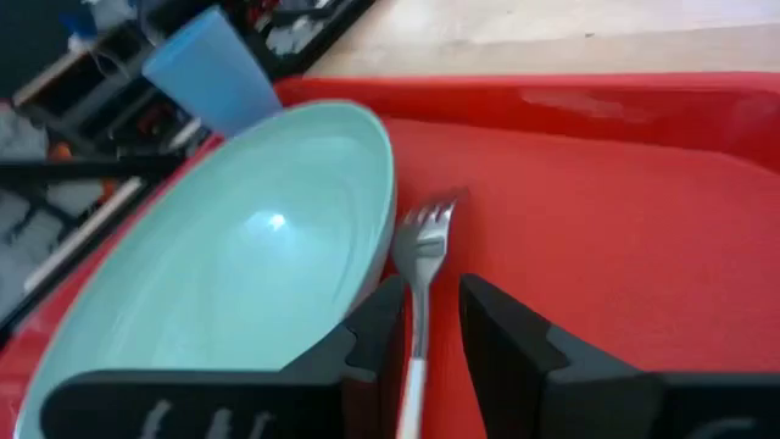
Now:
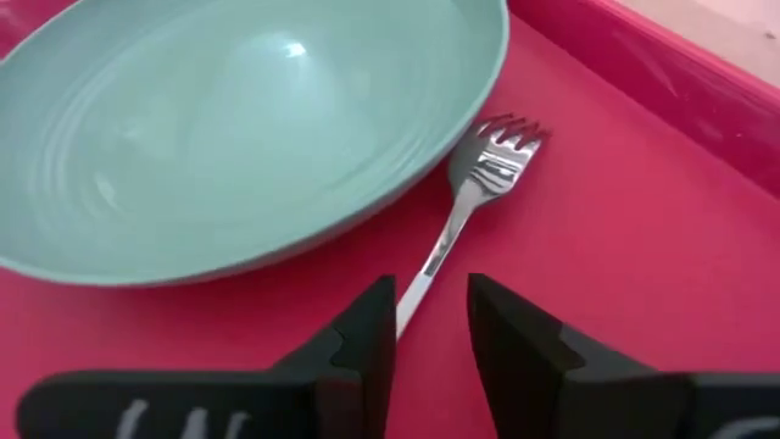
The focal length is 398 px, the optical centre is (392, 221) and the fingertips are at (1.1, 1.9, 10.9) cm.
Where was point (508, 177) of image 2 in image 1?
[446, 241]
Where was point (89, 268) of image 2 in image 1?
out of view
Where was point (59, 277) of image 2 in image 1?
out of view
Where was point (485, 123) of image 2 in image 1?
[409, 209]
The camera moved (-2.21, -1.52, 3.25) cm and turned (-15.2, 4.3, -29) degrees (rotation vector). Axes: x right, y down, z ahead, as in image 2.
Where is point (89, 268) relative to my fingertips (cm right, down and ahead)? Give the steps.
Match in image 1: out of view, so can't triangulate
Depth ≈ 12.8 cm
Right of the camera ≈ -9.9 cm
Down from the camera ≈ 1.5 cm
From the fingertips = (right, down, depth) - fingertips = (-9.9, 1.5, 12.8) - (1.1, 1.9, 10.9) = (-11.0, -0.4, 1.9) cm
Between the fingers? no
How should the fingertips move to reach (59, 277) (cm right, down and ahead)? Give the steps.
Match in image 1: out of view, so can't triangulate
Depth ≈ 10.8 cm
Right of the camera ≈ -9.2 cm
Down from the camera ≈ 1.5 cm
From the fingertips = (right, down, depth) - fingertips = (-9.2, 1.5, 10.8) - (1.1, 1.9, 10.9) = (-10.3, -0.4, -0.1) cm
Between the fingers? no
